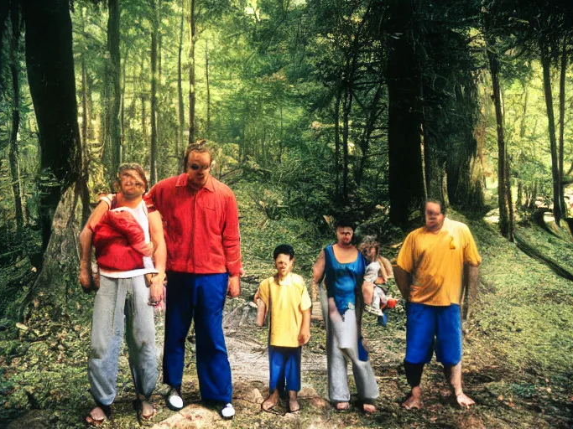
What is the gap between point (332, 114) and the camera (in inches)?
316

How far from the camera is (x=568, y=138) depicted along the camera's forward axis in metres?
7.00

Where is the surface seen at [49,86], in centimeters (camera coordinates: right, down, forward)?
(-307, -165, 604)

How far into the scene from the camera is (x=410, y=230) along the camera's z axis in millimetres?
6680

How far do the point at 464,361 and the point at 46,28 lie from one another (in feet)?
21.6

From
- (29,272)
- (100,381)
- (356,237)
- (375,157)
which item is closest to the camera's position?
(100,381)

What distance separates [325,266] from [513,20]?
15.2 feet

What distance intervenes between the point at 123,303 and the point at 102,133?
425 cm

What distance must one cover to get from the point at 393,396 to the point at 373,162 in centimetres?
434

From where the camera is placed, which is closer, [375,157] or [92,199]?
[92,199]

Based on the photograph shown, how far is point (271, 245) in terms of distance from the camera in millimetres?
7408

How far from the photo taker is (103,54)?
791 centimetres

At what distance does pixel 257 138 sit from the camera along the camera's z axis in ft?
32.8

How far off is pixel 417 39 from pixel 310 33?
2.16 m

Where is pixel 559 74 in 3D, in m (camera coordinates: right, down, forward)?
(4.29, -2.20, 7.31)

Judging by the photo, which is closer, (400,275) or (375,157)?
(400,275)

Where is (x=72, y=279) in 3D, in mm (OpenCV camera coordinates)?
(-2624, 798, 5732)

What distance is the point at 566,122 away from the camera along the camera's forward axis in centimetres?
700

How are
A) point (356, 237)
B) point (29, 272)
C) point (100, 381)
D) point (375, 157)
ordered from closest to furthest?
point (100, 381), point (356, 237), point (29, 272), point (375, 157)

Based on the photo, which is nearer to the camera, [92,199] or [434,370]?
[434,370]

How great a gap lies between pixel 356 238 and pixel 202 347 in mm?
1864

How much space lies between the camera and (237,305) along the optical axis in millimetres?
6121

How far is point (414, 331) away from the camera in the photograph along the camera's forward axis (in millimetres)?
4231
